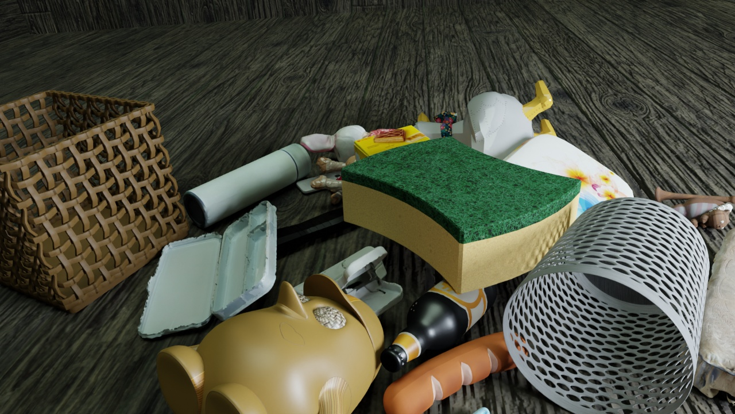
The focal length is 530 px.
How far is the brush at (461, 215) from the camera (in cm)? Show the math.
Opposite edges: (343, 169), (558, 239)
Real size across the line of sight ≈ 28.2 cm
Apparent size = sqrt((558 - 343)^2 + (239 - 169)^2) = 226 px
Depth = focal length * real size / apparent size = 530 * 28.2 / 226 = 66.1 cm
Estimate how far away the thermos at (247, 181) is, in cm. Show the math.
Opposite edges: (187, 214), (309, 153)
Real size across the line of sight ≈ 23.3 cm
Apparent size = sqrt((309 - 187)^2 + (214 - 153)^2) = 136 px
Depth = focal length * real size / apparent size = 530 * 23.3 / 136 = 90.8 cm
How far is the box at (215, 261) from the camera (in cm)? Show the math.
Opposite edges: (139, 334), (275, 207)
Real size across the line of sight ≈ 25.1 cm
Apparent size = sqrt((275 - 139)^2 + (334 - 207)^2) = 186 px
Depth = focal length * real size / apparent size = 530 * 25.1 / 186 = 71.5 cm
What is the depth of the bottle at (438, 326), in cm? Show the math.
Opposite edges: (382, 365), (495, 287)
Real size across the line of sight ≈ 14.5 cm
Apparent size = sqrt((495 - 382)^2 + (365 - 287)^2) = 137 px
Depth = focal length * real size / apparent size = 530 * 14.5 / 137 = 56.1 cm
